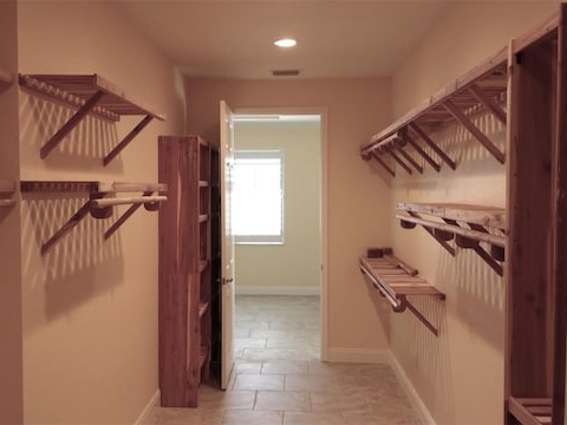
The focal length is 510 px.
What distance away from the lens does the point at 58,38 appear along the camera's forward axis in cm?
204

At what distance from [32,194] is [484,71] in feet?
5.06

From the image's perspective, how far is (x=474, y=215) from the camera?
5.35 feet

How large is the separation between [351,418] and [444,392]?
0.81m

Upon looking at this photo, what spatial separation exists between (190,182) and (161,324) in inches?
40.1

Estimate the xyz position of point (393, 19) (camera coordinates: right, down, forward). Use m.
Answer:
(0.64, -1.12, 3.02)

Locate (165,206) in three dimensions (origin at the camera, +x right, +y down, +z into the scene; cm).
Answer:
(-82, -5, 355)

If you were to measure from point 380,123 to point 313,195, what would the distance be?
3.35 metres

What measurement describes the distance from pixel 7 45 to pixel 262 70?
8.81 ft

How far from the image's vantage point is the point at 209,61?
13.0 ft

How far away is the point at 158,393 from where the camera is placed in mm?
3581

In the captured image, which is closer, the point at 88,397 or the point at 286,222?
the point at 88,397

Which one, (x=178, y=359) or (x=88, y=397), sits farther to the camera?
(x=178, y=359)

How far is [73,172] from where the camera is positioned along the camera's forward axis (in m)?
2.19

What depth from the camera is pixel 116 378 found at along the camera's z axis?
274cm

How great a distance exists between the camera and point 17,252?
174 centimetres

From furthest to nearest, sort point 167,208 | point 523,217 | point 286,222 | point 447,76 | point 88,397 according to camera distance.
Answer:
point 286,222
point 167,208
point 447,76
point 88,397
point 523,217

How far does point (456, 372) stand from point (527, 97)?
1.89m

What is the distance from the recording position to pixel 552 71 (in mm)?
1201

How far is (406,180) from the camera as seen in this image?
391 cm

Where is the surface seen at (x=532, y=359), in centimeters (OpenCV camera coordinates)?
(57, 34, 120)

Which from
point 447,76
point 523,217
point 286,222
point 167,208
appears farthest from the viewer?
point 286,222
